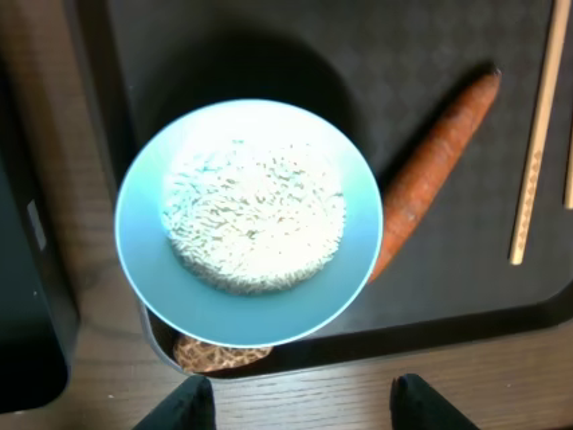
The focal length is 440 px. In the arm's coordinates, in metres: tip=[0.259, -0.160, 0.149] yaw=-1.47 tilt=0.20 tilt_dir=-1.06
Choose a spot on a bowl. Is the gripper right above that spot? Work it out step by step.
Bowl: pixel (242, 321)
Spot straight below the gripper: (252, 208)
Gap right in the picture ≈ -0.009 m
Gap up in the picture ≈ -0.055 m
Picture right, in the arm's axes = (cos(yaw), sin(yaw)) = (cos(-1.47), sin(-1.47)) = (0.101, -0.995)
Picture up, in the arm's axes = (-sin(yaw), cos(yaw)) = (0.995, 0.101)
Move = gap right · picture right + gap up · picture up = -0.009 · (0.101, -0.995) + (-0.055) · (0.995, 0.101) = (-0.056, 0.003) m
New position = tip + move = (0.259, -0.160) + (-0.056, 0.003) = (0.203, -0.157) m
Length of the move = √((-0.056)² + 0.003²) = 0.056 m
Lined up (within 0.02 m)? 0.056 ≥ 0.02, so no
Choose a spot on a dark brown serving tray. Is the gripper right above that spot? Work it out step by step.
Dark brown serving tray: pixel (368, 61)
Spot straight below the gripper: (252, 208)
Gap right in the picture ≈ 0.062 m
Gap up in the picture ≈ 0.070 m
Picture right, in the arm's axes = (cos(yaw), sin(yaw)) = (cos(-1.47), sin(-1.47)) = (0.101, -0.995)
Picture up, in the arm's axes = (-sin(yaw), cos(yaw)) = (0.995, 0.101)
Move = gap right · picture right + gap up · picture up = 0.062 · (0.101, -0.995) + 0.070 · (0.995, 0.101) = (0.076, -0.055) m
New position = tip + move = (0.259, -0.160) + (0.076, -0.055) = (0.335, -0.215) m
Length of the move = √(0.076² + (-0.055)²) = 0.094 m
Lined up (within 0.02 m)? 0.094 ≥ 0.02, so no
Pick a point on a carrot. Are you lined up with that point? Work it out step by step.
Carrot: pixel (415, 187)
Spot straight below the gripper: (252, 208)
Gap right in the picture ≈ 0.083 m
Gap up in the picture ≈ 0.010 m
Picture right, in the arm's axes = (cos(yaw), sin(yaw)) = (cos(-1.47), sin(-1.47)) = (0.101, -0.995)
Picture up, in the arm's axes = (-sin(yaw), cos(yaw)) = (0.995, 0.101)
Move = gap right · picture right + gap up · picture up = 0.083 · (0.101, -0.995) + 0.010 · (0.995, 0.101) = (0.018, -0.082) m
New position = tip + move = (0.259, -0.160) + (0.018, -0.082) = (0.277, -0.242) m
Length of the move = √(0.018² + (-0.082)²) = 0.084 m
Lined up (within 0.02 m)? 0.084 ≥ 0.02, so no
